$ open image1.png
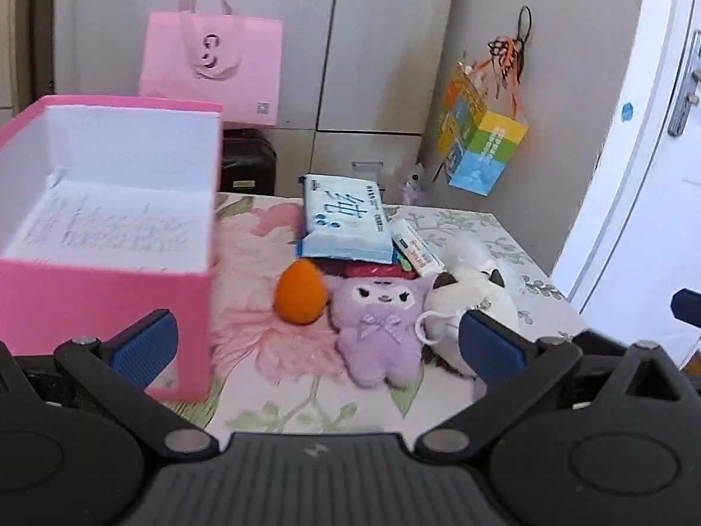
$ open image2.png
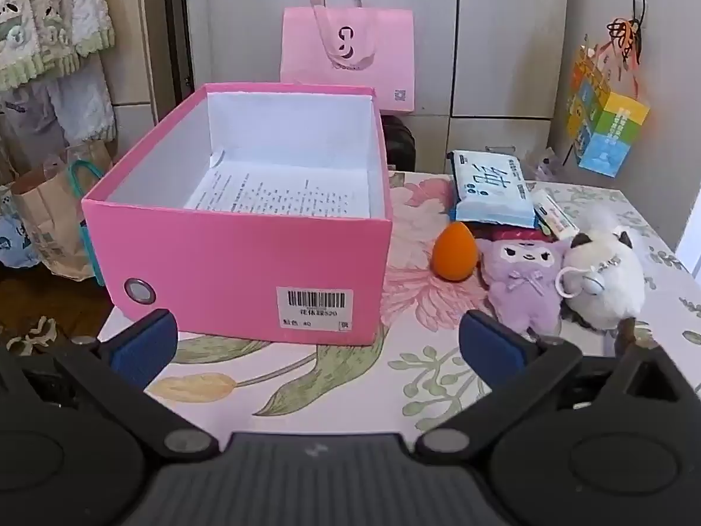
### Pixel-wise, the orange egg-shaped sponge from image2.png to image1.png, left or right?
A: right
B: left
B: left

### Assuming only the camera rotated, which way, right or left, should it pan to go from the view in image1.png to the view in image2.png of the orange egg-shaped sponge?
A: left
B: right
A: left

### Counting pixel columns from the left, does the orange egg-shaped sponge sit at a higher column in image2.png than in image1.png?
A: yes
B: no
A: yes

